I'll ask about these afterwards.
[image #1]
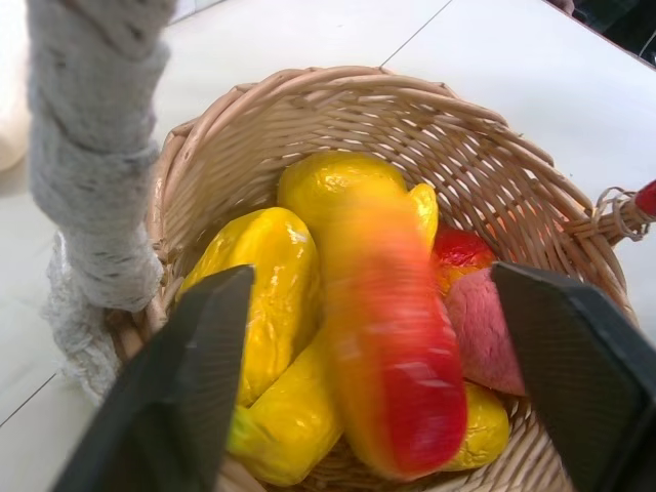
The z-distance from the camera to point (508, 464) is 16.7 centimeters.
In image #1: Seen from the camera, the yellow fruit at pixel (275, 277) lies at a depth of 18.0 centimeters.
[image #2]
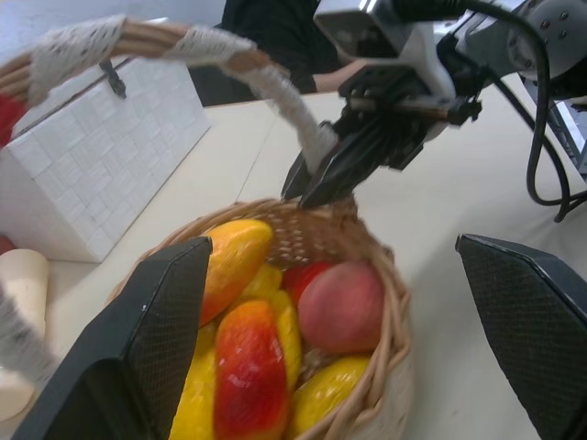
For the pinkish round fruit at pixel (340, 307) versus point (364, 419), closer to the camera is point (364, 419).
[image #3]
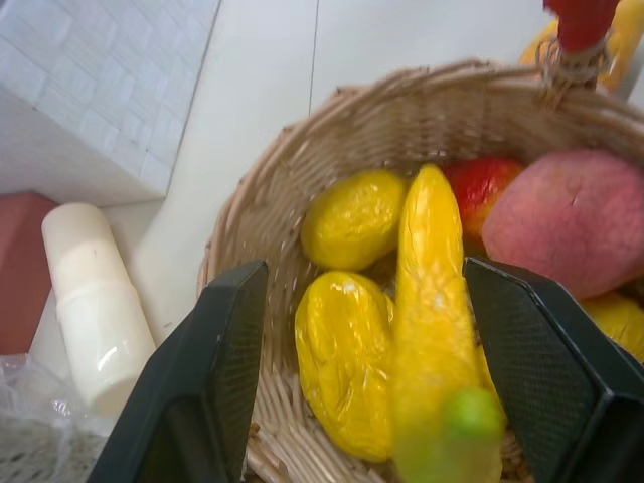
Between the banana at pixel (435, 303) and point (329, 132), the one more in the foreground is the banana at pixel (435, 303).
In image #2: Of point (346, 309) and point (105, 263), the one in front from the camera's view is point (346, 309).
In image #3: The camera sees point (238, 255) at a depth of 19.4 centimeters.
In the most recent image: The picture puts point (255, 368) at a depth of 8.3 centimeters.
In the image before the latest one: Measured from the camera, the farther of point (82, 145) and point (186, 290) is point (82, 145).
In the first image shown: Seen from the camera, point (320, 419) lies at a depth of 14.4 centimeters.
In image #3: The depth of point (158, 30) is 35.7 centimeters.
